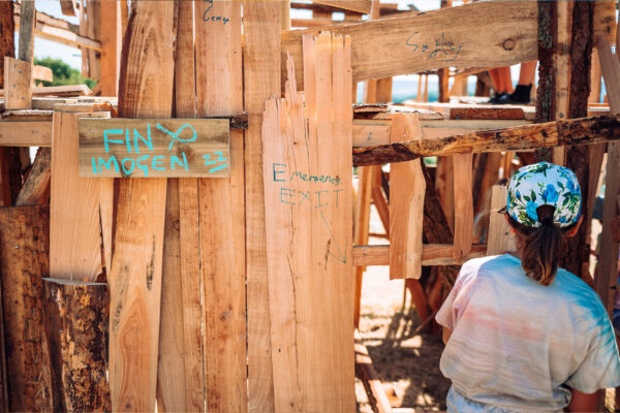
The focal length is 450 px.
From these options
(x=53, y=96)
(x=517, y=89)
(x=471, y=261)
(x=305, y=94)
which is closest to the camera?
(x=471, y=261)

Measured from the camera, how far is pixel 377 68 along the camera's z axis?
92.7 inches

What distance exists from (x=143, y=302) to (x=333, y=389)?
113 centimetres

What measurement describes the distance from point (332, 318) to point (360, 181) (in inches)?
85.9

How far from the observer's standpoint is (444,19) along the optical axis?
2.33m

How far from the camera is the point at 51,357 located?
2354 mm

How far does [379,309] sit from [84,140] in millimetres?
4817

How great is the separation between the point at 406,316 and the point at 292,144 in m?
4.33

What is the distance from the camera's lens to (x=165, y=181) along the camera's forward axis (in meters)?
2.32

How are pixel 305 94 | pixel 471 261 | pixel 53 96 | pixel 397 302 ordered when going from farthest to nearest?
pixel 397 302, pixel 53 96, pixel 305 94, pixel 471 261

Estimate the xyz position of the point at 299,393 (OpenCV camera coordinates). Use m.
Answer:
(-0.06, 1.02, 2.45)

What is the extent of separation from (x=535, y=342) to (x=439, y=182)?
3.90 m

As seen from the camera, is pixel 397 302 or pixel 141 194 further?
pixel 397 302

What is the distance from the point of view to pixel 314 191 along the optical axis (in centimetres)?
235

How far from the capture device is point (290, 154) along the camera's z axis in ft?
7.56

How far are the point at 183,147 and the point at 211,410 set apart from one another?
1.44 m

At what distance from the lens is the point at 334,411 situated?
2469mm

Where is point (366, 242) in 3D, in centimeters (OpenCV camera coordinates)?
(57, 36, 461)

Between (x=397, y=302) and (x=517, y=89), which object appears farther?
(x=397, y=302)

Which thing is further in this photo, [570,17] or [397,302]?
[397,302]

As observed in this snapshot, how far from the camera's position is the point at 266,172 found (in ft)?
7.59

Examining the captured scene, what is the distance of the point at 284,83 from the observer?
7.76 feet

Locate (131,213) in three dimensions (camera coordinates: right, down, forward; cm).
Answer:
(-92, 3, 233)
